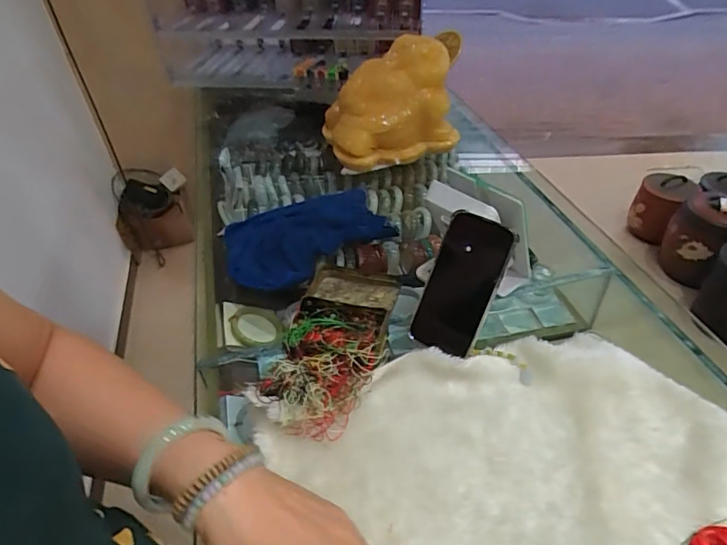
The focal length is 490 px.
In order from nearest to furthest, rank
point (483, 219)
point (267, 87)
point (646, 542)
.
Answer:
1. point (646, 542)
2. point (483, 219)
3. point (267, 87)

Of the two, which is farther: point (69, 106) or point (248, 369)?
point (69, 106)

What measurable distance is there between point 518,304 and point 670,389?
0.290 meters

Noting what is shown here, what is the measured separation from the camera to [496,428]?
1.545ft

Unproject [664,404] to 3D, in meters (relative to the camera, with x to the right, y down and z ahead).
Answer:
(0.303, 0.133, 0.470)

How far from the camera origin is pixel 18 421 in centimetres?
22.0

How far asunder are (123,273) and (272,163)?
3.333 feet

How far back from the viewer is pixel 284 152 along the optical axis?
106.6 centimetres

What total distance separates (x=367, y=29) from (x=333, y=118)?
0.345 metres

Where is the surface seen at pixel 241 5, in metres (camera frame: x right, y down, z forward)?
(-0.262, -0.580, 1.070)

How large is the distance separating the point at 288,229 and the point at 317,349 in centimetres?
26.1

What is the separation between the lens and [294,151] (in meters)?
1.055

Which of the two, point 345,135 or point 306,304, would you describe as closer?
point 306,304

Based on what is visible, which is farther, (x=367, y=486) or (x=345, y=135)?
(x=345, y=135)

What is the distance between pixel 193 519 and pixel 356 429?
0.696 ft

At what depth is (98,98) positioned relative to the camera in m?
1.950

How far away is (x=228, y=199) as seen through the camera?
0.894 meters

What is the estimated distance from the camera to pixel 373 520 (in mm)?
414

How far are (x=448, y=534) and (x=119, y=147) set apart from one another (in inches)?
81.31

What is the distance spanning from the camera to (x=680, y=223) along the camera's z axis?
176.8 centimetres

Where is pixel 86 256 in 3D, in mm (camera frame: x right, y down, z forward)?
(-851, -48, 1555)

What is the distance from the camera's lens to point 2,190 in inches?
49.51

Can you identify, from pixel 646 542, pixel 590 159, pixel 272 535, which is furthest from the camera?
pixel 590 159
